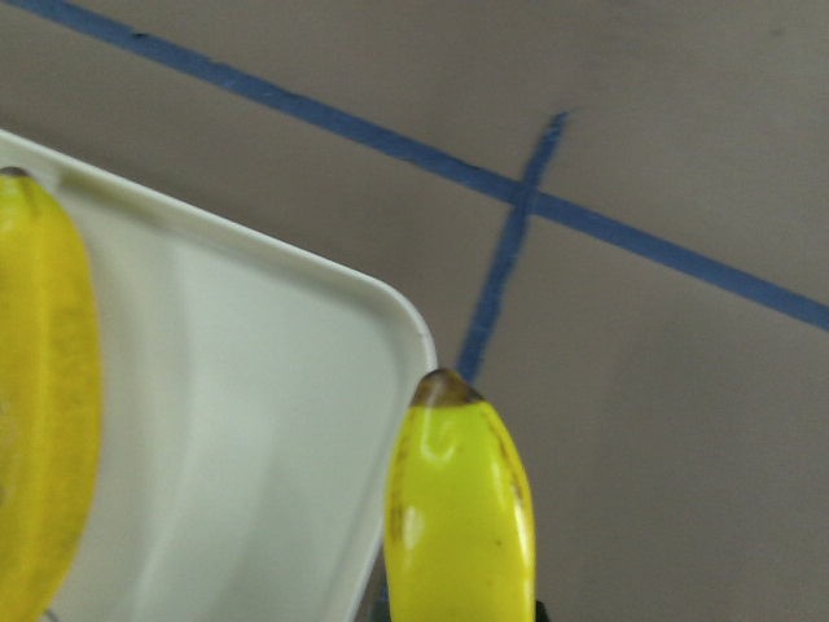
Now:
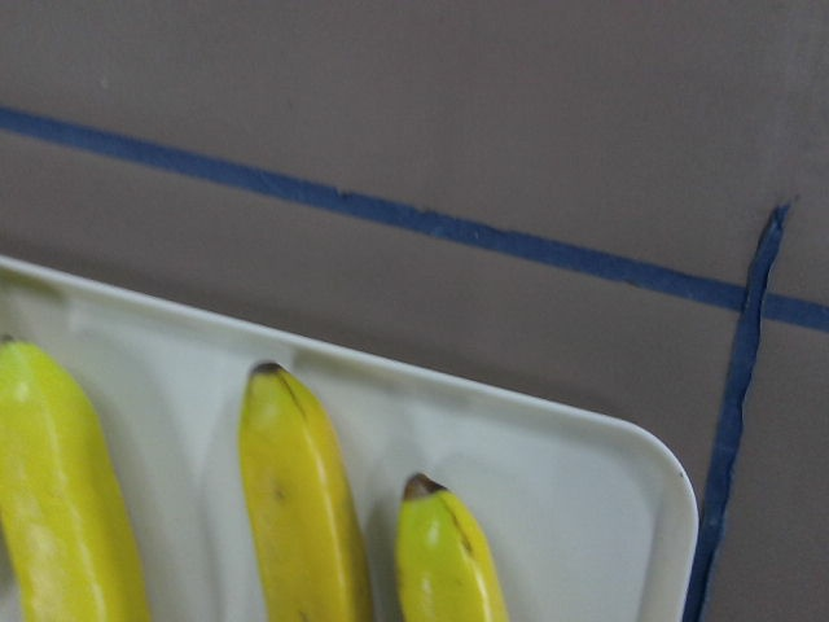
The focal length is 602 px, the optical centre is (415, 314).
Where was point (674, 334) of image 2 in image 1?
[446, 217]
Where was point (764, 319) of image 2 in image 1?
[535, 215]
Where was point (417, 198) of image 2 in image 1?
[214, 50]
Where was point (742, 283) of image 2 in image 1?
[518, 178]
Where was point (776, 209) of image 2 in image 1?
[556, 116]
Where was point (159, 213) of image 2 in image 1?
out of view
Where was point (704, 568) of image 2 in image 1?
hidden
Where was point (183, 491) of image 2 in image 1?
out of view
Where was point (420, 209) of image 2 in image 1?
[215, 60]
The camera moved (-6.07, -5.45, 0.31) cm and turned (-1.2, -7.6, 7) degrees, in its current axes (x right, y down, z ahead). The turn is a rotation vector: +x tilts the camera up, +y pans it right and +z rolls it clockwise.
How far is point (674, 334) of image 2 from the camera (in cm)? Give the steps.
Same point in image 1: (446, 217)
Lens distortion: small
Without the rotation = (446, 217) rotated by (1.2, 7.6, -7) degrees = (514, 194)
Parallax in x = 514 - 674 = -160 px
Pixels from centre = 514 - 415 = 99 px
Depth = (focal length * move right - pixels from centre * move ahead) / parallax = (602 * (-6.07) - 99 * 0.31) / (-160) = (-3654.14 - 30.69) / (-160) = -3684.83 / (-160) = 23.0 cm
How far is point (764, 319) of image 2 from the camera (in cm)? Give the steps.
Same point in image 1: (535, 215)
Lens distortion: small
Without the rotation = (535, 215) rotated by (1.2, 7.6, -7) degrees = (607, 179)
Parallax in x = 607 - 764 = -157 px
Pixels from centre = 607 - 415 = 192 px
Depth = (focal length * move right - pixels from centre * move ahead) / parallax = (602 * (-6.07) - 192 * 0.31) / (-157) = (-3654.14 - 59.52) / (-157) = -3713.66 / (-157) = 23.7 cm
